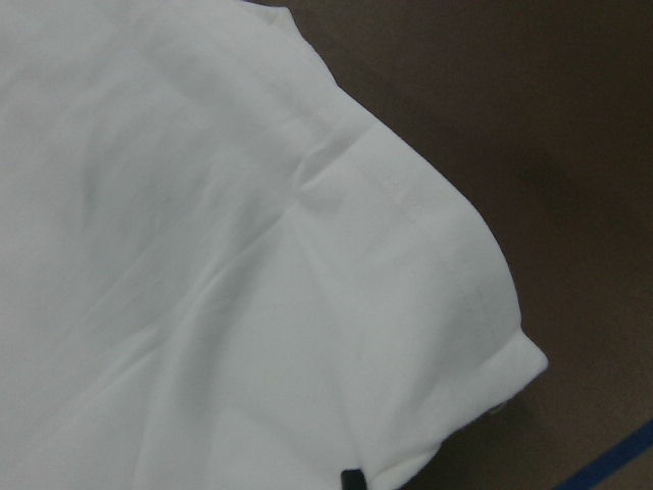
From the lens, the point at (573,200) is about 226 mm away.
Along the camera's viewing axis, the point at (638,310) is 220 mm out.
The point at (532,21) and the point at (571,456) are 211 mm apart.
Looking through the camera, the point at (532,21) is about 234 mm away.
In camera coordinates, the point at (509,165) has a depth of 230 mm.
The segment joining the point at (638,310) and the point at (516,232) has a length of 66 mm.
The distance from the camera to the point at (571,456) is 221 mm.
